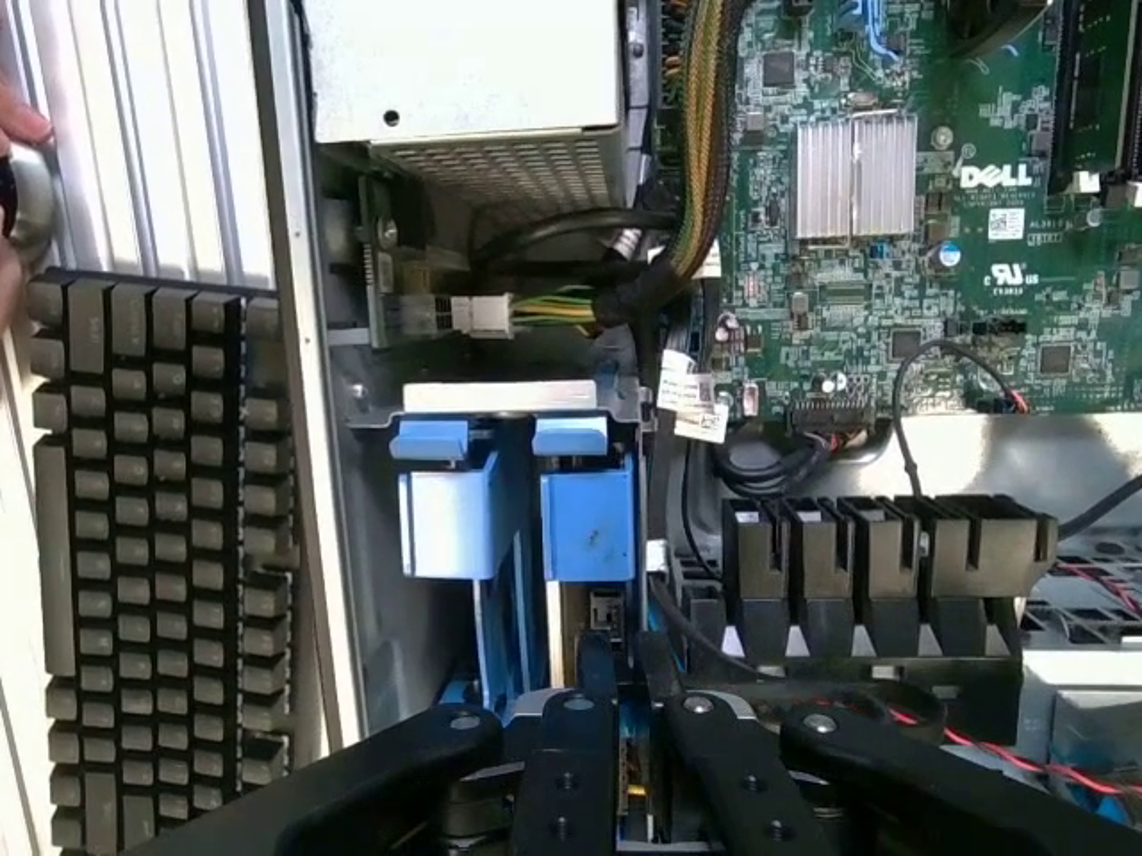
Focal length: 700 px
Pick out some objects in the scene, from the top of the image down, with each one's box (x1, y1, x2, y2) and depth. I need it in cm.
- green motherboard: [712, 0, 1142, 419], 26.5 cm
- ribbed silver metal panel: [0, 0, 271, 287], 31.9 cm
- black yellow cable bundle: [592, 0, 749, 326], 19.4 cm
- silver heat sink: [794, 114, 917, 239], 26.7 cm
- ribbed silver metal panel: [851, 116, 917, 237], 26.3 cm
- black keyboard: [29, 271, 296, 854], 30.9 cm

